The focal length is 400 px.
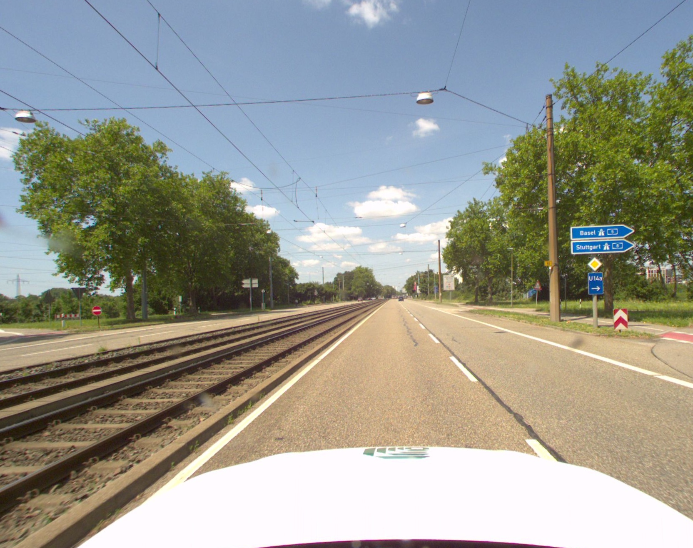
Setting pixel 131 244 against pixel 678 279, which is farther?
pixel 678 279

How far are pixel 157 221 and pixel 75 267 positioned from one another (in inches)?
275

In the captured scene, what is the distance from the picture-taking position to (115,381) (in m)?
8.05

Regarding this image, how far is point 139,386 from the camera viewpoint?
7659 millimetres

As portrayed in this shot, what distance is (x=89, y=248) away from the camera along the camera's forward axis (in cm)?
3218

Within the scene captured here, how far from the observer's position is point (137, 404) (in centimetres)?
671

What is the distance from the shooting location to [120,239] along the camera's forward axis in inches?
1303

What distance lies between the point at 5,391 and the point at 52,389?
58.0 inches

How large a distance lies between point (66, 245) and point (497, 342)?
106ft

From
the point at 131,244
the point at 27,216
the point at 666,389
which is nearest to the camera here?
the point at 666,389

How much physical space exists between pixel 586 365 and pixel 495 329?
31.3 ft

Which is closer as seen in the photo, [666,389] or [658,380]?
[666,389]

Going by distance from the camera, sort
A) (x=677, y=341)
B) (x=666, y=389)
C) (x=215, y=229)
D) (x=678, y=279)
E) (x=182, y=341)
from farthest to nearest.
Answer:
(x=678, y=279), (x=215, y=229), (x=182, y=341), (x=677, y=341), (x=666, y=389)

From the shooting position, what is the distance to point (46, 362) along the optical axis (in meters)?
12.1

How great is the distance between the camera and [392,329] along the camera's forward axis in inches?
724

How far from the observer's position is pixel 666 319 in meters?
16.8

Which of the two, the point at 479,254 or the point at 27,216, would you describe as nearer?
the point at 27,216

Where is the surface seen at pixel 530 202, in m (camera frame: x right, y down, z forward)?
(11.66, -4.42, 24.41)

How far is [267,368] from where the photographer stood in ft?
31.0

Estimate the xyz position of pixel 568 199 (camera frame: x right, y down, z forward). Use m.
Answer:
(12.35, -4.07, 21.28)

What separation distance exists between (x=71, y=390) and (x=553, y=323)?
18.1m

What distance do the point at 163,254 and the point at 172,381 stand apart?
1429 inches

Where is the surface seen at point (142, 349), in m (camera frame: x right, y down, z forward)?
(-6.58, 2.47, 13.97)
